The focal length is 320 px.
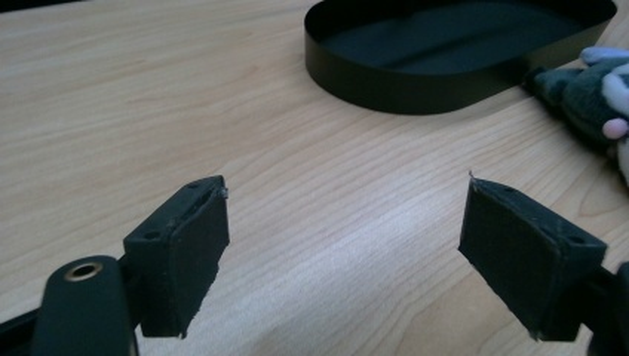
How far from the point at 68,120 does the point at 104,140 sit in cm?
3.7

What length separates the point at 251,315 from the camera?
0.414 feet

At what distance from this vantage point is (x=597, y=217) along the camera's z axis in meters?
0.16

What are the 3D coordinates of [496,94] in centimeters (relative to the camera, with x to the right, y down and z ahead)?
(13.3, -6.2, 23.4)

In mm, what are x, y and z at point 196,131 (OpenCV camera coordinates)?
(-75, -30, 203)

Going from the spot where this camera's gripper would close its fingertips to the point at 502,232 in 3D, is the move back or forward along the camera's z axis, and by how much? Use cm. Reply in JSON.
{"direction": "back", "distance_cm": 3.5}

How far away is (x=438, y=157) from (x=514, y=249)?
0.12 meters

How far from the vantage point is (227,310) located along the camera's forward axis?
0.13 m

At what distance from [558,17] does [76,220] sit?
0.45 m

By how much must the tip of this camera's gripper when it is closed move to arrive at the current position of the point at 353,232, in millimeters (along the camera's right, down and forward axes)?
(9, 18, 40)

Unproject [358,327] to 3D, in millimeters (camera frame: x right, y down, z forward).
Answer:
(17, 57, 123)

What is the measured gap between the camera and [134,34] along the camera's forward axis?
0.30m

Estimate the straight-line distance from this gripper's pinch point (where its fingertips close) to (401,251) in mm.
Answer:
51

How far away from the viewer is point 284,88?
238 mm

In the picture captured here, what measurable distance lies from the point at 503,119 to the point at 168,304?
226mm

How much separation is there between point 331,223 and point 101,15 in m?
0.34

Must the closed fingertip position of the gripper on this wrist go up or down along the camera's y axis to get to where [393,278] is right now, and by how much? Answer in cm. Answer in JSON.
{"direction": "down", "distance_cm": 3.5}

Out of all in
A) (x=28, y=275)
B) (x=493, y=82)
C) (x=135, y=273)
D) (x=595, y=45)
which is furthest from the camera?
(x=595, y=45)

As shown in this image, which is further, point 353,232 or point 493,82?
point 493,82

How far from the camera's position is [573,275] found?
0.06m

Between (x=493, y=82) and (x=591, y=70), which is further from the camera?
(x=493, y=82)

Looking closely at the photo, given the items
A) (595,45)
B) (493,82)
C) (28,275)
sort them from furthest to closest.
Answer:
(595,45)
(493,82)
(28,275)

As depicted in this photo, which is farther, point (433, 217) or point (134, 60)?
point (134, 60)

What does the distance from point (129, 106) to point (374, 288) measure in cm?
20.0

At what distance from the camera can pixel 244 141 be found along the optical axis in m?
0.20

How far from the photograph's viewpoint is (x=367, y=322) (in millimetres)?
124

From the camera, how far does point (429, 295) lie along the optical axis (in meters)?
0.13
